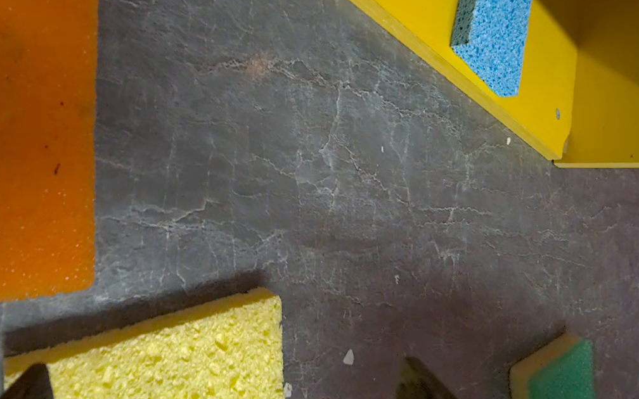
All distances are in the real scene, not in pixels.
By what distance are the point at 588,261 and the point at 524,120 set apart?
0.690ft

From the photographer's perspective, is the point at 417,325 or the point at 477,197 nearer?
the point at 417,325

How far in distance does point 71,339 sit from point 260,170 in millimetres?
114

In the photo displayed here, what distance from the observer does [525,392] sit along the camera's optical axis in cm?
40.8

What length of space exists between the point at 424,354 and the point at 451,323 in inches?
1.45

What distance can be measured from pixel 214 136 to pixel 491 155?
10.57 inches

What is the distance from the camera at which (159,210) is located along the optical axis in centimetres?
18.4

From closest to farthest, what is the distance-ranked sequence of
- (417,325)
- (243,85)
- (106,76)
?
(106,76) < (243,85) < (417,325)

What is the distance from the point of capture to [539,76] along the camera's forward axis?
424 mm

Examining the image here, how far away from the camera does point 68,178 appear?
0.14 m

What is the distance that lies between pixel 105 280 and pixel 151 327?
2.7 cm

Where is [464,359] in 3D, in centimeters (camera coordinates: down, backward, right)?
(10.8, -36.7, 10.1)

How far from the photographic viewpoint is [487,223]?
39.0 centimetres

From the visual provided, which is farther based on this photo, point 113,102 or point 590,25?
point 590,25

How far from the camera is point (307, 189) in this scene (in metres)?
0.25

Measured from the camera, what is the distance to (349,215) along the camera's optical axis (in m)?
0.27

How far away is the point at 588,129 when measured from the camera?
18.16 inches

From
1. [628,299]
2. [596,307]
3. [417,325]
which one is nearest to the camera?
[417,325]

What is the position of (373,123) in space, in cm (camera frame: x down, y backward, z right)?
(-4.7, -28.6, 3.2)

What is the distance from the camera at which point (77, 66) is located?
0.14 m

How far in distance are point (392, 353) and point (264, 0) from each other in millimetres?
221

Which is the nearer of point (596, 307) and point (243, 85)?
point (243, 85)

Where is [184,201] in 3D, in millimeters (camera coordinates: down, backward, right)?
(1, -193, -63)
